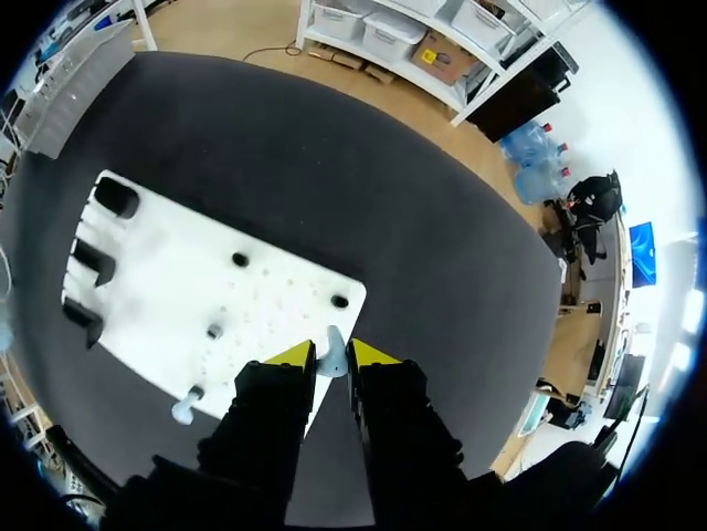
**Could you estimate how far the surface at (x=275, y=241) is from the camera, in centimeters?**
Around 17.7 cm.

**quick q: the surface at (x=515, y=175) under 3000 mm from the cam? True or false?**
true

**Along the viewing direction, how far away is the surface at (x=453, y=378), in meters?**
Its depth is about 0.201 m.

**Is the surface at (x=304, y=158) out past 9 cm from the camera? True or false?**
true

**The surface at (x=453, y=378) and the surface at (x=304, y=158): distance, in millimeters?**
It's about 260 mm.

